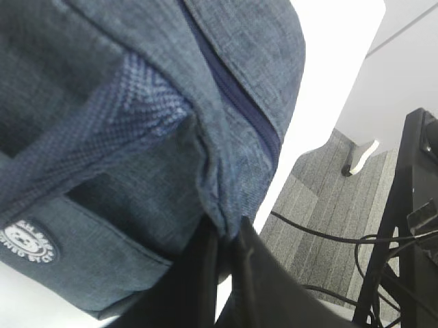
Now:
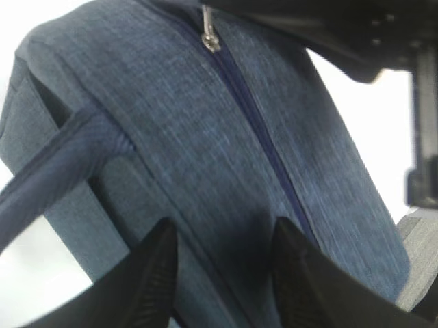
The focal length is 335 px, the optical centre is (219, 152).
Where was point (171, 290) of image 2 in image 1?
on the gripper
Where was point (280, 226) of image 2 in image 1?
on the gripper
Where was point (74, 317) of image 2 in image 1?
on the gripper
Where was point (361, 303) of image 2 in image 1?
on the gripper
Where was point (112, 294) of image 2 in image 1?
on the gripper
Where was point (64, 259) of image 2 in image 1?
out of view
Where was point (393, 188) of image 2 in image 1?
[321, 83]
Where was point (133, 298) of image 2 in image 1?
on the gripper
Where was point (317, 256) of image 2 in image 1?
on the gripper
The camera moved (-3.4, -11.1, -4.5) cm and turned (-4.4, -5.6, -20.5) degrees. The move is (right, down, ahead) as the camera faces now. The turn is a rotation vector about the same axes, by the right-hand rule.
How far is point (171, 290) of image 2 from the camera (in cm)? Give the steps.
In image 1: it moves with the camera, so can't triangulate
Depth ≈ 10.7 cm
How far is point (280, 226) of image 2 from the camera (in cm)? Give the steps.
In image 1: it moves with the camera, so can't triangulate
Depth ≈ 10.9 cm
